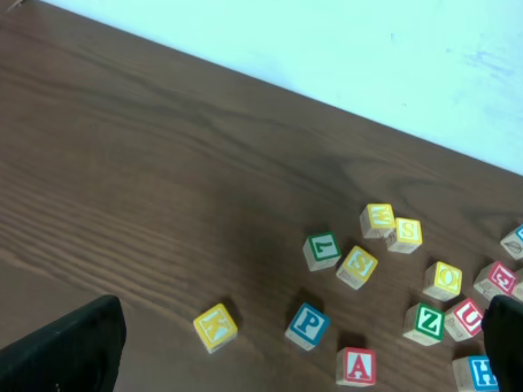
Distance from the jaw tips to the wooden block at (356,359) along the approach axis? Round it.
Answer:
Roughly 17 centimeters ahead of the tips.
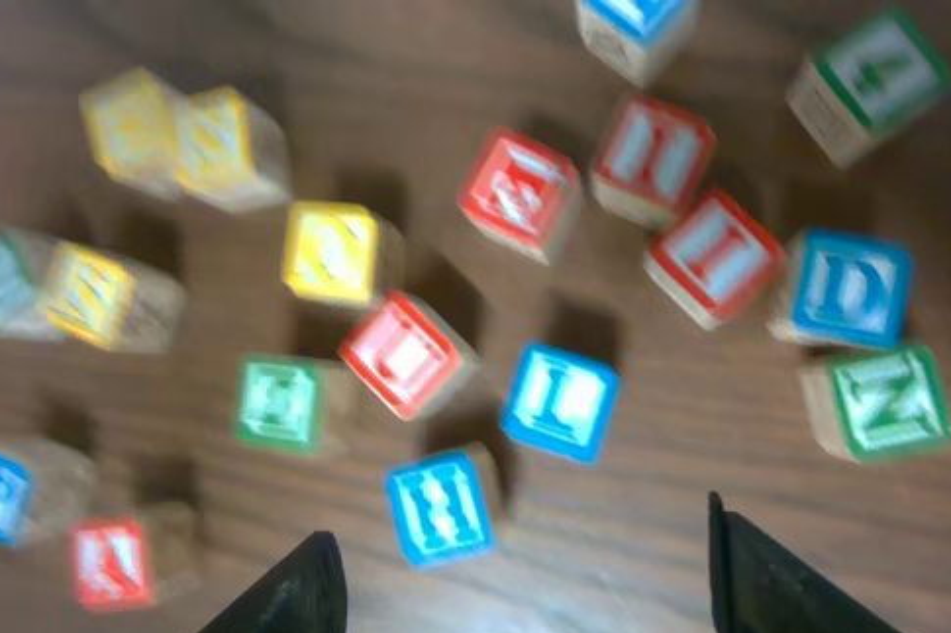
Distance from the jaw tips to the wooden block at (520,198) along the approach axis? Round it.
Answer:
Roughly 14 centimeters ahead of the tips.
